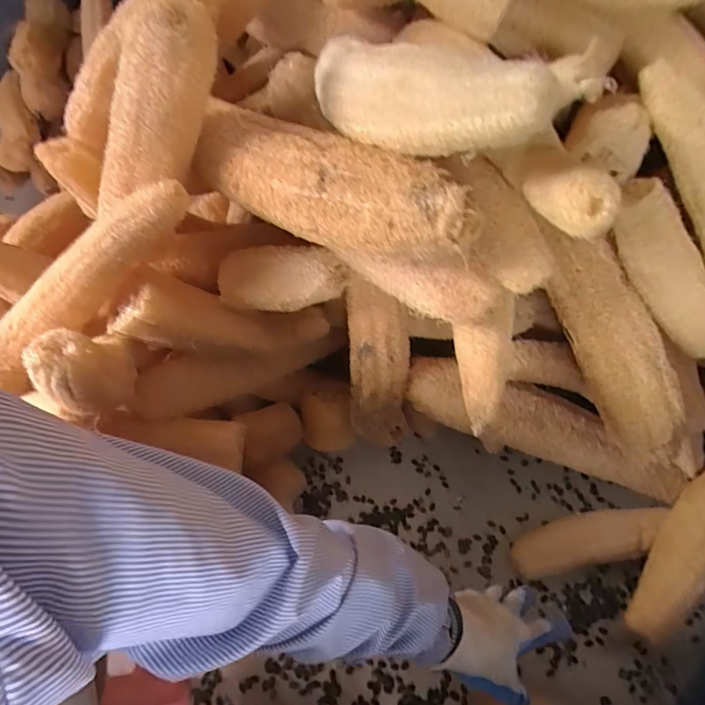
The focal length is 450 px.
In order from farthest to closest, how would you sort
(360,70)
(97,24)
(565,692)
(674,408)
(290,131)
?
1. (97,24)
2. (565,692)
3. (674,408)
4. (290,131)
5. (360,70)

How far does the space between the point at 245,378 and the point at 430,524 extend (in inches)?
14.18

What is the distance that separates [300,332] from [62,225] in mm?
383

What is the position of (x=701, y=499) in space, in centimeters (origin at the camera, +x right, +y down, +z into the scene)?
(46.8, 19.7, 60.8)

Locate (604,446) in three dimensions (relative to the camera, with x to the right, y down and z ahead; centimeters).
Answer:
(34.8, 12.9, 62.5)

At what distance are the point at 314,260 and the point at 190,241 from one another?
0.571 feet

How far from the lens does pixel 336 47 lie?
43.1 cm

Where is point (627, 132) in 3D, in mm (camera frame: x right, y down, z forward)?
(261, -208, 429)

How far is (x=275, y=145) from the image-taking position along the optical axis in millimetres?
410

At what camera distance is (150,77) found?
1.221ft

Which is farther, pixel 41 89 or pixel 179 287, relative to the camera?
pixel 41 89

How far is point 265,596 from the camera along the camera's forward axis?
0.937 ft

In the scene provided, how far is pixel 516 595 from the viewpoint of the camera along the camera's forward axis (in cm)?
51.0

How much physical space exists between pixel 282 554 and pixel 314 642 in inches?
3.03

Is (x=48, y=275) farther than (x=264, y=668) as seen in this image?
No

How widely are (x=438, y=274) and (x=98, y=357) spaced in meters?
0.32

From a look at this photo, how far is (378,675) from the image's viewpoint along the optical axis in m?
0.60

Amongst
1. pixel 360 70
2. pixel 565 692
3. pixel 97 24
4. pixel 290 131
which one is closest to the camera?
pixel 360 70

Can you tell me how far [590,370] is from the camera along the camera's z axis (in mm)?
530

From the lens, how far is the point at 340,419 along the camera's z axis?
2.112 feet

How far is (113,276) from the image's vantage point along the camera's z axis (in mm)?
457

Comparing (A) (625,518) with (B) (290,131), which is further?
(A) (625,518)
